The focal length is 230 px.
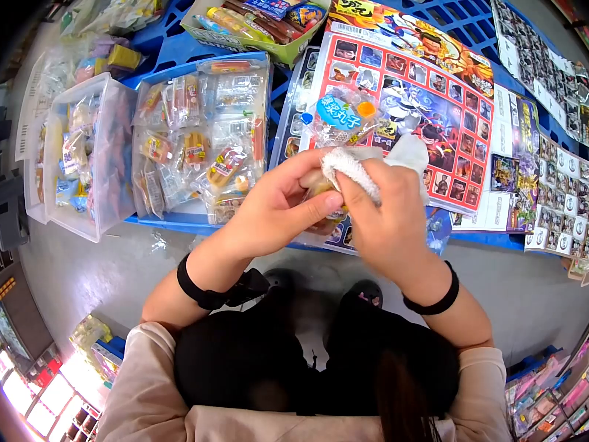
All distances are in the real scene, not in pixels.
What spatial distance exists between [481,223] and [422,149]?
0.816 feet

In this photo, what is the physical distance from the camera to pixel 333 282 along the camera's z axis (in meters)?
0.576

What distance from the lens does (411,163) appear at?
0.292 meters

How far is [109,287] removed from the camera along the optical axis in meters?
0.671

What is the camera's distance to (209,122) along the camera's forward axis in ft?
1.148

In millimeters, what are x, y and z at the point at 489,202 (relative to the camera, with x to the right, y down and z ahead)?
(411, -45, 347)

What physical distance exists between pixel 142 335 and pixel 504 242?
715 millimetres

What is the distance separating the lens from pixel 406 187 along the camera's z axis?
158 mm

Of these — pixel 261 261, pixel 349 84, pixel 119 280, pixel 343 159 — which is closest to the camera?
pixel 343 159

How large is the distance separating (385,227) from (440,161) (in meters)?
0.233

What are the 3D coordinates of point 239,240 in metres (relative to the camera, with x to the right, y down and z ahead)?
(-0.048, 0.016, 0.194)

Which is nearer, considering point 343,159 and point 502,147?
point 343,159

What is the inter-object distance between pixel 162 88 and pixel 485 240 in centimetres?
73.0

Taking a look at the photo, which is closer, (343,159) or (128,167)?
(343,159)

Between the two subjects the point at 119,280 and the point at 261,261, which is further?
the point at 119,280

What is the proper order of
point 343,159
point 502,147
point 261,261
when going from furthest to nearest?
point 261,261 → point 502,147 → point 343,159

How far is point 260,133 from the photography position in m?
0.310

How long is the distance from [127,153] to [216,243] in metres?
0.336

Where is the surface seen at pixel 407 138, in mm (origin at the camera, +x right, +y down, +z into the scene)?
(167, -126, 292)

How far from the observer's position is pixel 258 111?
312 mm

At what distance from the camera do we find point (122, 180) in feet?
1.147

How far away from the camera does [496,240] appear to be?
36.8cm

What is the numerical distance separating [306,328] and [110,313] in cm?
92.1
